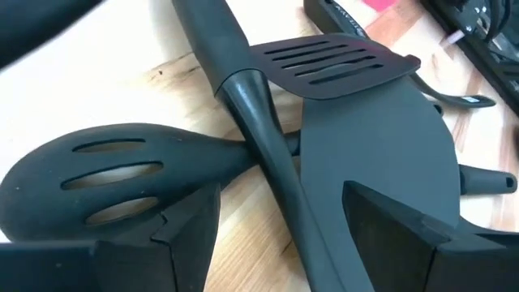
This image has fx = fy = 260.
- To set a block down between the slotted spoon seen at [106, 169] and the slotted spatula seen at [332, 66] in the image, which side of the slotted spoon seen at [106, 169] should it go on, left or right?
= right
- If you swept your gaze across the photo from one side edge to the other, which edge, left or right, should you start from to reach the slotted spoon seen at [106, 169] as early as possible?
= left
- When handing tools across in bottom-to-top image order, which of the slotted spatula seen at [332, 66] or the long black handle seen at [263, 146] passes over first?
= the long black handle
